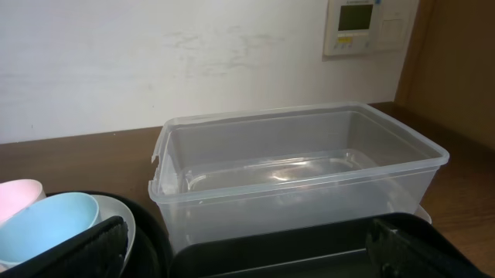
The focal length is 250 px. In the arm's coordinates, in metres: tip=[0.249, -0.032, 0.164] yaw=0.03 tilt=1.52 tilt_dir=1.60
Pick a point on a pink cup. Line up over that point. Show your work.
Pink cup: at (21, 192)
Where the gripper would land: below the picture
Offset right in the picture ≈ -0.242 m
Offset up in the picture ≈ 0.138 m
Picture right, in the arm's axes = (cos(yaw), sin(yaw)) = (cos(0.03), sin(0.03)) = (1.000, 0.030)
Picture up, in the arm's axes = (-sin(yaw), cos(yaw)) = (-0.030, 1.000)
Move = offset right × picture right + offset up × picture up = -0.242 × (1.000, 0.030) + 0.138 × (-0.030, 1.000) = (-0.246, 0.131) m
Target = tip + move = (0.249, -0.032) + (-0.246, 0.131) = (0.003, 0.099) m
Distance to move = √((-0.246)² + 0.131²) = 0.279 m
Lined up before moving (within 0.02 m)? 0.279 ≥ 0.02, so no
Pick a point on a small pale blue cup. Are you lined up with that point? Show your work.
Small pale blue cup: at (60, 216)
Where the gripper would land: below the picture
Offset right in the picture ≈ -0.185 m
Offset up in the picture ≈ 0.112 m
Picture right, in the arm's axes = (cos(yaw), sin(yaw)) = (cos(0.03), sin(0.03)) = (1.000, 0.030)
Picture up, in the arm's axes = (-sin(yaw), cos(yaw)) = (-0.030, 1.000)
Move = offset right × picture right + offset up × picture up = -0.185 × (1.000, 0.030) + 0.112 × (-0.030, 1.000) = (-0.188, 0.106) m
Target = tip + move = (0.249, -0.032) + (-0.188, 0.106) = (0.061, 0.074) m
Distance to move = √((-0.188)² + 0.106²) = 0.216 m
Lined up (within 0.02 m)? 0.216 ≥ 0.02, so no
